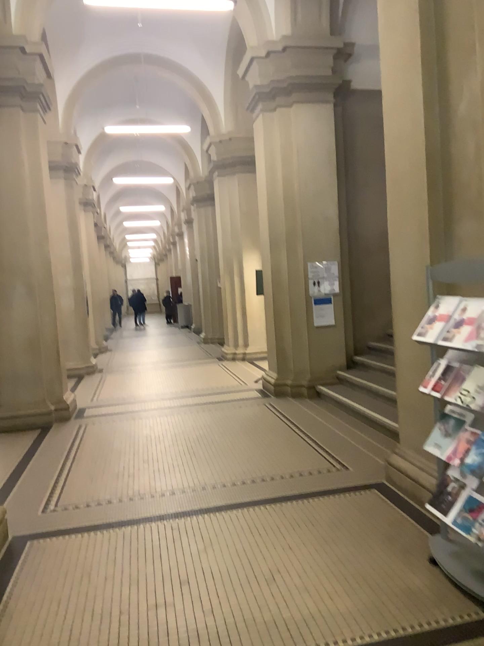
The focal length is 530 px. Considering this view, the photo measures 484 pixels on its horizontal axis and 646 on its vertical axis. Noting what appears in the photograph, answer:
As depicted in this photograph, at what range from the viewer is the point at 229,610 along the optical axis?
2.56 metres

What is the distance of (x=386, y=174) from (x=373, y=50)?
95 centimetres

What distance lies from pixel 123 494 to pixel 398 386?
7.30 ft

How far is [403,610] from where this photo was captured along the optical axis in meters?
2.47

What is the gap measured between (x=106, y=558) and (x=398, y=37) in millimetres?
3655

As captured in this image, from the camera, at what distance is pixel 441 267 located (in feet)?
9.37

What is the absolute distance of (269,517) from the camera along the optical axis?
11.6 ft

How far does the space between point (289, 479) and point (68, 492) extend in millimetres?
1730

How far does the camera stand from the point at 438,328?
8.65 ft

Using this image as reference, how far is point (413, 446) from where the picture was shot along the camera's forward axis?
3818 mm

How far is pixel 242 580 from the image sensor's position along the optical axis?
2.81 meters

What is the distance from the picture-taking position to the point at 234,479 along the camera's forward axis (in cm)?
424

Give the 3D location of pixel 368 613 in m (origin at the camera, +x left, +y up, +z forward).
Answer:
(-0.59, -1.37, 2.46)

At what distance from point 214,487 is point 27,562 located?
146 centimetres

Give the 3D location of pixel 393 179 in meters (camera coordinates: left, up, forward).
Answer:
(-1.04, 0.93, 3.65)

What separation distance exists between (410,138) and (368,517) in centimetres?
247

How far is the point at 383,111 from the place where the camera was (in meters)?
3.57

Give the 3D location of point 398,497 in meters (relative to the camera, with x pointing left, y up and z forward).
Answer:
(-1.10, -1.26, 3.72)
